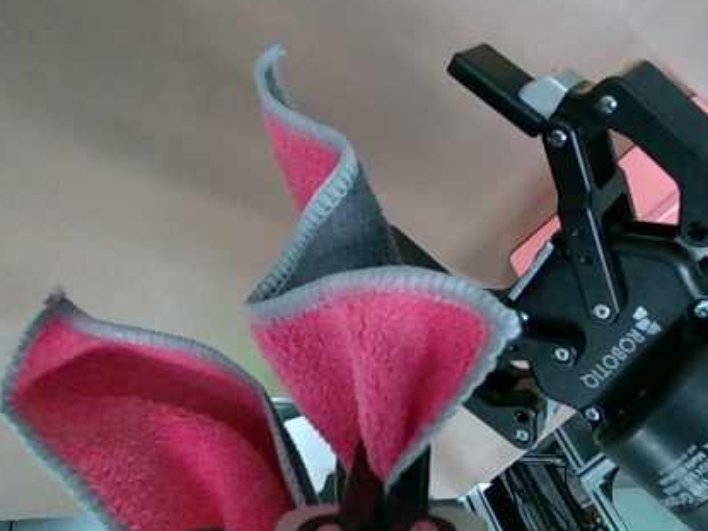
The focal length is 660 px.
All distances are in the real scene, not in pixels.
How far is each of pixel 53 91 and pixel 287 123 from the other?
355mm

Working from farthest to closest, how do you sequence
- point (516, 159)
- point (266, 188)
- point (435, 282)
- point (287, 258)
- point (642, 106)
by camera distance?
1. point (516, 159)
2. point (266, 188)
3. point (642, 106)
4. point (287, 258)
5. point (435, 282)

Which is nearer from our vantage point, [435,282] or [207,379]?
[435,282]

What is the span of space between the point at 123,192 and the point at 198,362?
0.408 m

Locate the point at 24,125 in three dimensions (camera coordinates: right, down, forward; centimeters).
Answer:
(-23.0, -9.9, 48.8)

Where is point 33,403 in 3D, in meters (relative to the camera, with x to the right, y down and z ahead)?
(-0.078, 0.034, 0.175)

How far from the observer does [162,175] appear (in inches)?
22.05

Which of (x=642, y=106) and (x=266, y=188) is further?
(x=266, y=188)

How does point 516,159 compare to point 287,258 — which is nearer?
point 287,258

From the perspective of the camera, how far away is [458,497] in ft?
4.993

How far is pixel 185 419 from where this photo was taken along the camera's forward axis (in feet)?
0.598

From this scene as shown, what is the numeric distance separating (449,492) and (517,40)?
1.148 m

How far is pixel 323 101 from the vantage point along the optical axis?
559 mm

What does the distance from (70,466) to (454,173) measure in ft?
1.840

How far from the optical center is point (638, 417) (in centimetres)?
22.5

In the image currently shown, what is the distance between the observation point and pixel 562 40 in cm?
59.9

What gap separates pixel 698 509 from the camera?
0.738 ft

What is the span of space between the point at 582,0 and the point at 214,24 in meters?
0.330

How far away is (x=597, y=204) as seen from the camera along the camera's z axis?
22.6 centimetres

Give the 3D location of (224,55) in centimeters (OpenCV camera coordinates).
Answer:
(-9.5, -15.7, 49.8)

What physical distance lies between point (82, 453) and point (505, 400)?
0.173 metres

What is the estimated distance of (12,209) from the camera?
536 mm

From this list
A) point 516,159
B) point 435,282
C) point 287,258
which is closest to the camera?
point 435,282
